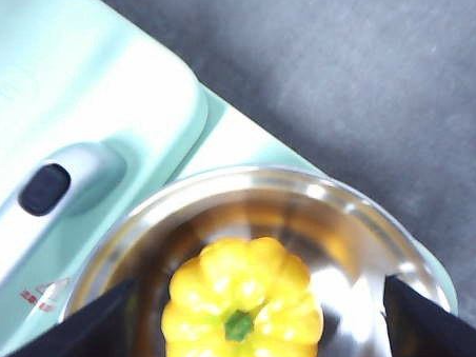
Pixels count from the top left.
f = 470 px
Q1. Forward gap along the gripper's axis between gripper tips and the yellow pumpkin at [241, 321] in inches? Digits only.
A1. 2.8

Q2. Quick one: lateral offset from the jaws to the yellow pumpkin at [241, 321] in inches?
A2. 0.3 left

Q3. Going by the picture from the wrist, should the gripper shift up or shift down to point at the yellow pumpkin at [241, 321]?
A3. down

